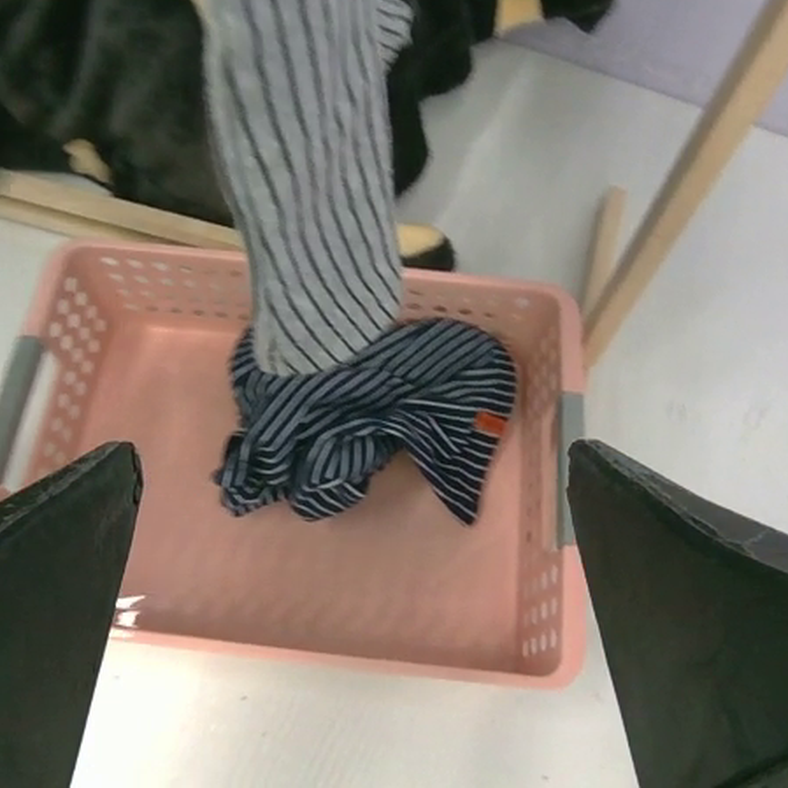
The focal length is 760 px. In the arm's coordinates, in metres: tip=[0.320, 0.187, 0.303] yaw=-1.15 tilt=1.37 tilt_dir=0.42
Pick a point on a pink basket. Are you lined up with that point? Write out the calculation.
Pink basket: at (390, 590)
Going straight down, the gripper lands at: (344, 651)
Error right in the picture ≈ 0.025 m
Error up in the picture ≈ 0.032 m
Picture right, in the arm's axes = (cos(yaw), sin(yaw)) = (cos(-1.15), sin(-1.15)) = (0.408, -0.913)
Picture up, in the arm's axes = (-sin(yaw), cos(yaw)) = (0.913, 0.408)
Move = error right * picture right + error up * picture up = 0.025 * (0.408, -0.913) + 0.032 * (0.913, 0.408) = (0.039, -0.010) m
New position = tip + move = (0.320, 0.187) + (0.039, -0.010) = (0.359, 0.177) m
Distance to move = sqrt(0.039^2 + (-0.010)^2) = 0.040 m
Lined up (within 0.02 m)? 0.040 >= 0.02, so no
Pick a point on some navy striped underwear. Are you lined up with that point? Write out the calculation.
Navy striped underwear: at (420, 397)
Going straight down, the gripper lands at: (344, 651)
Error right in the picture ≈ 0.042 m
Error up in the picture ≈ 0.130 m
Picture right, in the arm's axes = (cos(yaw), sin(yaw)) = (cos(-1.15), sin(-1.15)) = (0.408, -0.913)
Picture up, in the arm's axes = (-sin(yaw), cos(yaw)) = (0.913, 0.408)
Move = error right * picture right + error up * picture up = 0.042 * (0.408, -0.913) + 0.130 * (0.913, 0.408) = (0.136, 0.015) m
New position = tip + move = (0.320, 0.187) + (0.136, 0.015) = (0.456, 0.202) m
Distance to move = sqrt(0.136^2 + 0.015^2) = 0.137 m
Lined up (within 0.02 m)? 0.137 >= 0.02, so no
